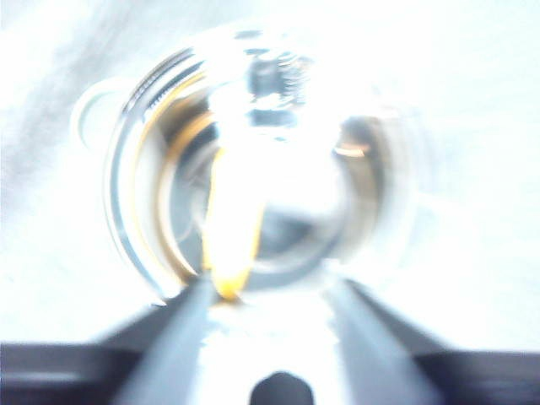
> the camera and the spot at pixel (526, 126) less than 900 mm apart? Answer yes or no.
yes
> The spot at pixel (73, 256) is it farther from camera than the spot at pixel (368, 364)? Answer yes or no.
yes
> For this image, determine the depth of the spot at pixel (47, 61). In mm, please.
414
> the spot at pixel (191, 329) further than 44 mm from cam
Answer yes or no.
yes
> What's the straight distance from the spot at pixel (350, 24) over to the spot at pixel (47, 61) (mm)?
339
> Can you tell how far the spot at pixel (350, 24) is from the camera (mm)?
442
